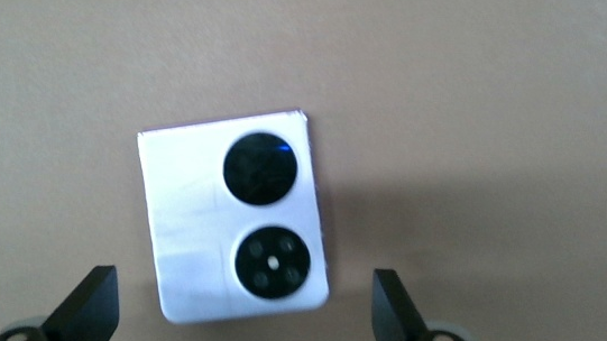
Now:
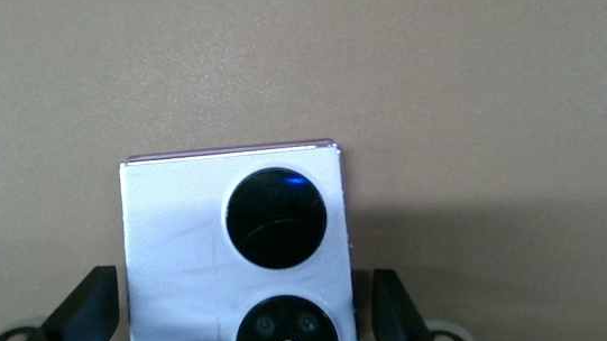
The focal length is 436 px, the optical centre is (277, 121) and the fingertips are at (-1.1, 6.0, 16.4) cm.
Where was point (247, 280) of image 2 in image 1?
[241, 216]
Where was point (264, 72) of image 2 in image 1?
[246, 58]
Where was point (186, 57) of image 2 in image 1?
[184, 49]
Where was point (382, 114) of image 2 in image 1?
[339, 88]
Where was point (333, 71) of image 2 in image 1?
[300, 55]
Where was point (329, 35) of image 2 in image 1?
[296, 27]
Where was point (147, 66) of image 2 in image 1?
[152, 57]
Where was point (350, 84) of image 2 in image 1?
[313, 65]
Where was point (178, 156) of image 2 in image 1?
[183, 125]
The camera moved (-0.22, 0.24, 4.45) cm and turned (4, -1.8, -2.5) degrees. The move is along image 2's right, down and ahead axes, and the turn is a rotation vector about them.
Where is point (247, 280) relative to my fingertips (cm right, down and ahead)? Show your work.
Match in image 1: (241, 216)
Lens distortion: small
Without the rotation = (241, 216) rotated by (-4, 1.8, 2.5) degrees = (249, 247)
Parallax in y = 247 - 280 = -33 px
Pixels from centre = 247 - 121 = 126 px
Depth = (focal length * move down - pixels from centre * move ahead) / parallax = (436 * 0.24 - 126 * 4.45) / (-33) = (104.64 - 560.7) / (-33) = -456.06 / (-33) = 13.8 cm
Right of the camera = (x - centre x) * depth / focal length = (247 - 277) * 13.8 / 436 = -0.9 cm
Down from the camera = (y - centre y) * depth / focal length = (280 - 121) * 13.8 / 436 = 5.0 cm
Offset = (right, down, depth) - fingertips = (-0.9, 5.0, 13.8) - (-1.1, 6.0, 16.4) = (0.2, -1.0, -2.6) cm
Between the fingers? maybe
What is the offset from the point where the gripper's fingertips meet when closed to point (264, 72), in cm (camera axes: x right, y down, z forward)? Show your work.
Match in image 1: (246, 58)
Lens distortion: small
Without the rotation = (246, 58) rotated by (-4, 1.8, 2.5) degrees = (262, 88)
Parallax in y = 88 - 72 = 16 px
Pixels from centre = 88 - 121 = -33 px
Depth = (focal length * move down - pixels from centre * move ahead) / parallax = (436 * 0.24 - (-33) * 4.45) / 16 = (104.64 - (-146.85)) / 16 = 251.49 / 16 = 15.7 cm
Right of the camera = (x - centre x) * depth / focal length = (264 - 277) * 15.7 / 436 = -0.5 cm
Down from the camera = (y - centre y) * depth / focal length = (72 - 121) * 15.7 / 436 = -1.8 cm
Offset = (right, down, depth) - fingertips = (-0.5, -1.8, 15.7) - (-1.1, 6.0, 16.4) = (0.6, -7.8, -0.7) cm
Between the fingers? no
